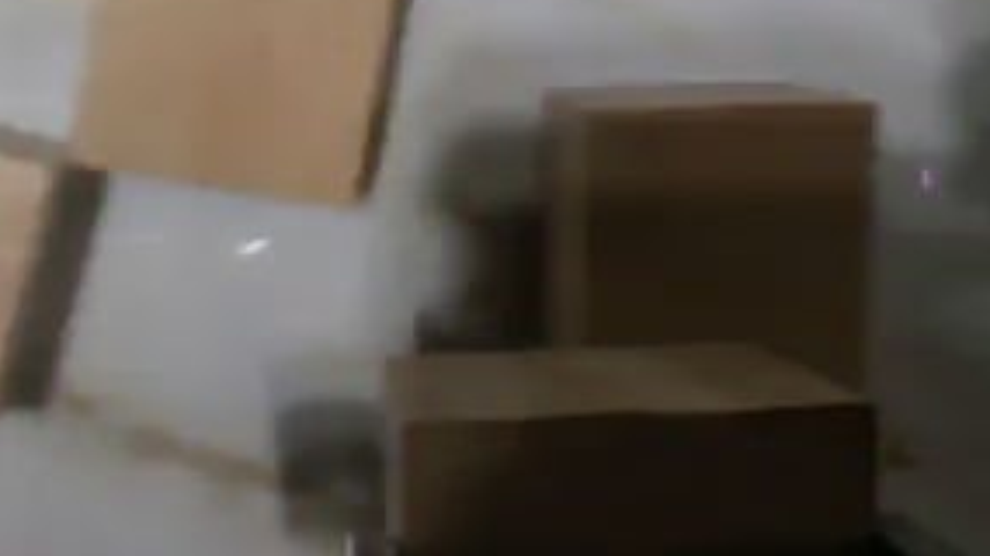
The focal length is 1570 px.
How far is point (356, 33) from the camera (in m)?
0.281
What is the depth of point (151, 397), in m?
0.339
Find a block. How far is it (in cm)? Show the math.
Pixel: (248, 12)
Endpoints: (95, 7), (389, 59)
Size in pixels = √((389 - 95)² + (59 - 7)²) = 299 px
Actual size ≈ 5.3 cm
Distance from the camera = focal length · actual size / size in pixels = 1570 · 5.3 / 299 = 27.8 cm
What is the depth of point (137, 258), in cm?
33.8
